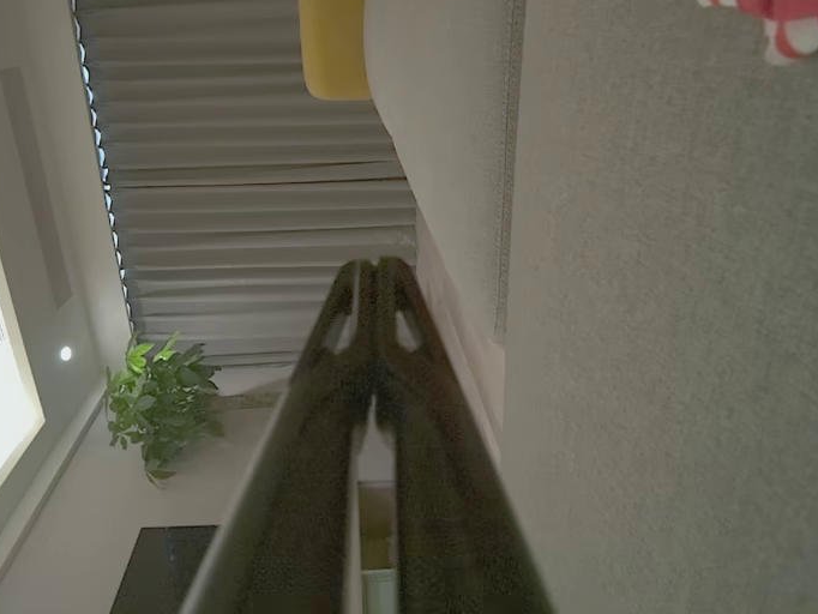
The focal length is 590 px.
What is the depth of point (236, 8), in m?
3.390
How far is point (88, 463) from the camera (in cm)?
335.7
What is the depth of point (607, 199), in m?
0.243
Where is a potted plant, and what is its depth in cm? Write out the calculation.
Location: (157, 399)
Opposite edges: (156, 353), (169, 478)
Apparent size = √((169 − 156)² + (478 − 353)²) = 126 px
True size ≈ 70.3 cm
Depth = focal length × true size / apparent size = 590 × 70.3 / 126 = 329.2 cm
